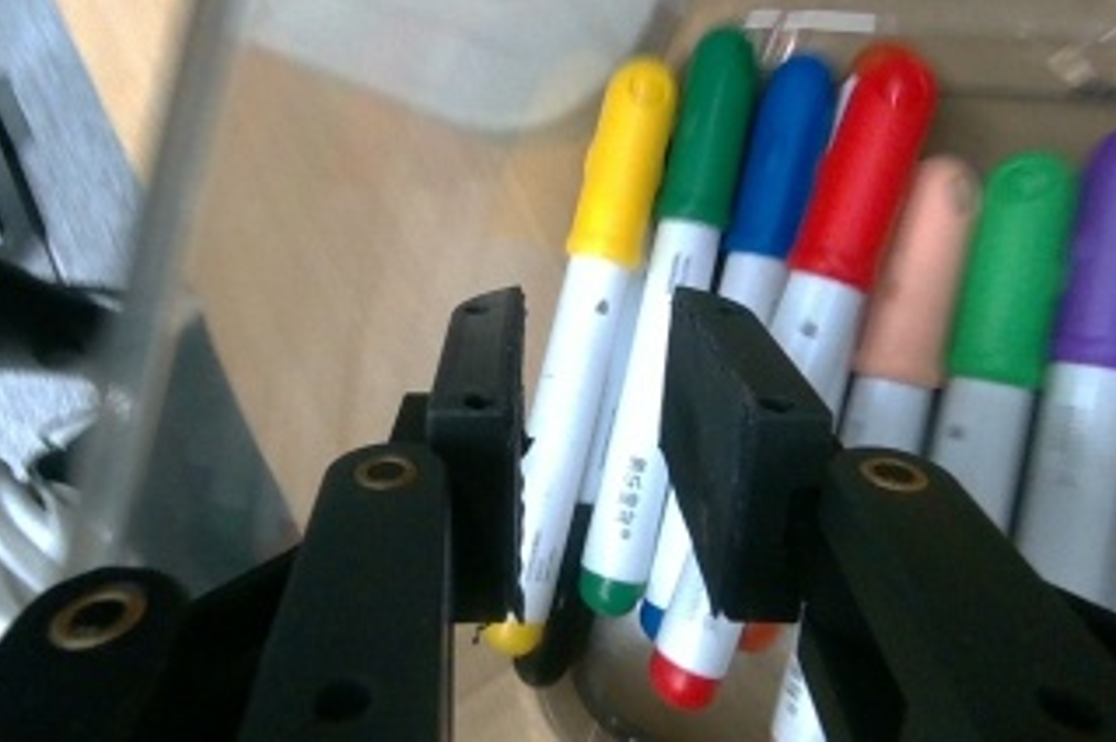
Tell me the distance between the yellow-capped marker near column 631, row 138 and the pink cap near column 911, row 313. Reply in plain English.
6.9 centimetres
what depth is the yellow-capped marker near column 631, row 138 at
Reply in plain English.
I'd say 16.9 centimetres.
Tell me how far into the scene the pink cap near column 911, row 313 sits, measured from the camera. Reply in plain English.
About 15.5 centimetres.
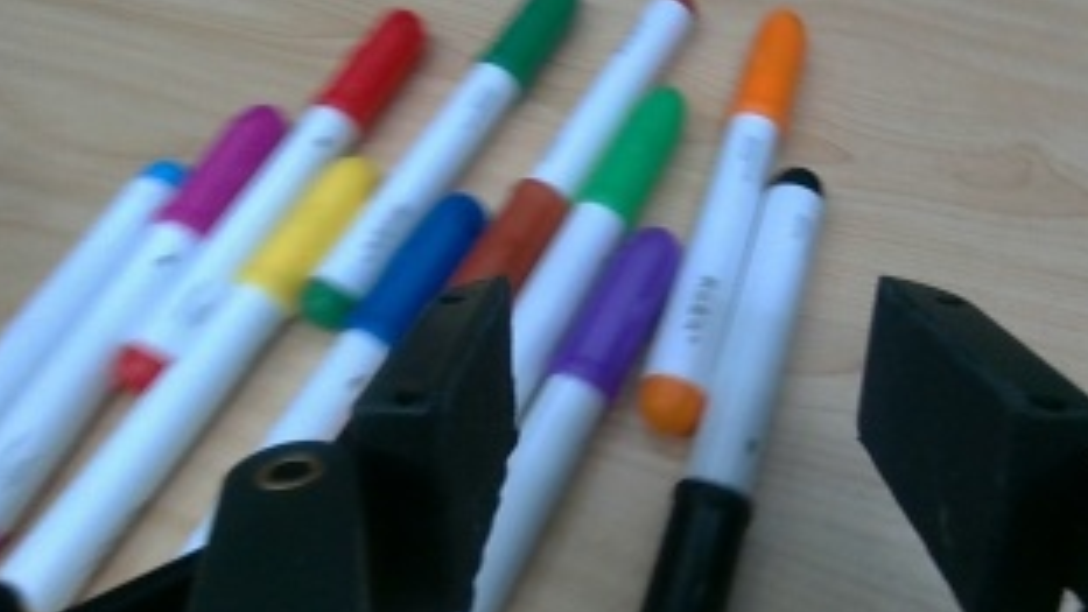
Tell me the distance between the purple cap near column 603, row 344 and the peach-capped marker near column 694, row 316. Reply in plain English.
2.2 centimetres
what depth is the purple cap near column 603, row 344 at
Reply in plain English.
I'd say 17.4 centimetres.
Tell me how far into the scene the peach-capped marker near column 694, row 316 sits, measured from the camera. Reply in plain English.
About 17.5 centimetres.
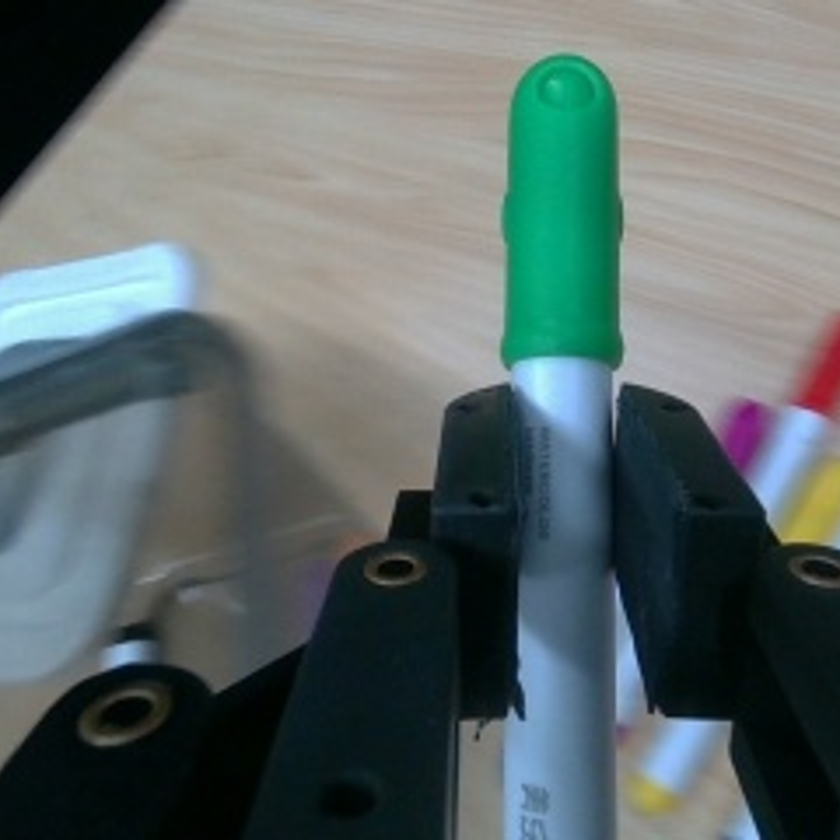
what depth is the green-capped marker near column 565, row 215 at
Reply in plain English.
I'd say 10.1 centimetres.
